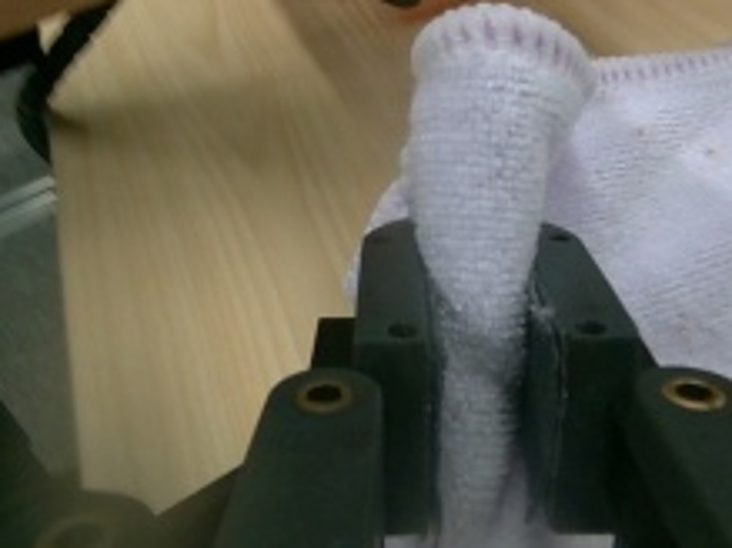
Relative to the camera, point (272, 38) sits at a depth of 29.2 centimetres.
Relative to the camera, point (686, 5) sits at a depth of 24.7 centimetres.
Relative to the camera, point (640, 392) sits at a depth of 6.9 centimetres.
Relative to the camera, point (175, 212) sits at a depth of 24.4 centimetres.
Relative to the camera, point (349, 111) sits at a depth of 25.4 centimetres.
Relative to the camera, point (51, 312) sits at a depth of 112.2 centimetres.
